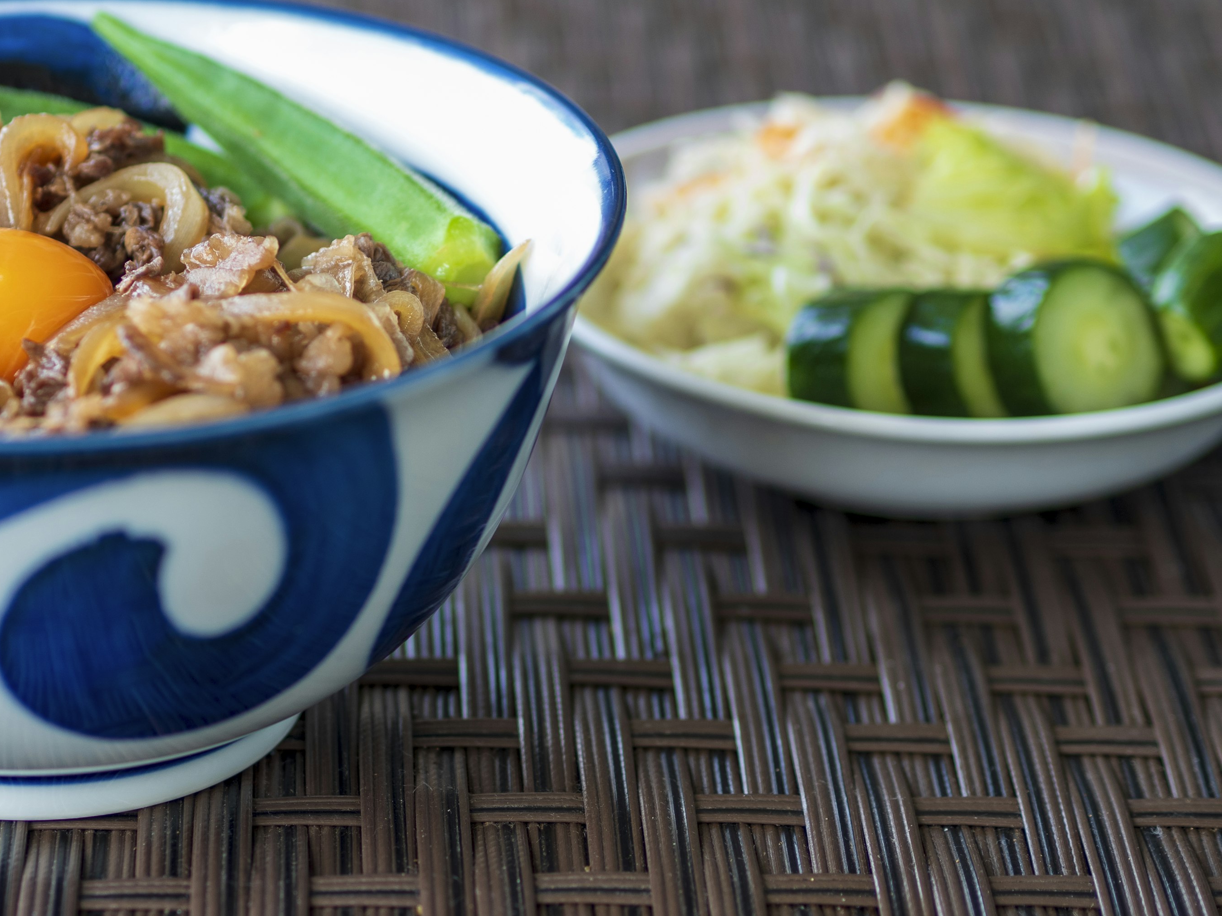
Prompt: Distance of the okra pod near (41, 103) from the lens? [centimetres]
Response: The okra pod near (41, 103) sits about 33.8 cm away.

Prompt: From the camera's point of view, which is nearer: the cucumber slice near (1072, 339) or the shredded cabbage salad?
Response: The cucumber slice.

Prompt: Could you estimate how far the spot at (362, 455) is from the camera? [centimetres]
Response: Looks like 25.1 cm.

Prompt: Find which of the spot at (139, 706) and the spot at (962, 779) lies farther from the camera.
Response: I'd go with the spot at (962, 779).

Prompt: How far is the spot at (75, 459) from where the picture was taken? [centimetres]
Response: Somewhere near 23.9 cm.

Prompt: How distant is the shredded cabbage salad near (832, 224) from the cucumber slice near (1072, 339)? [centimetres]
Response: My estimate is 7.5 cm.

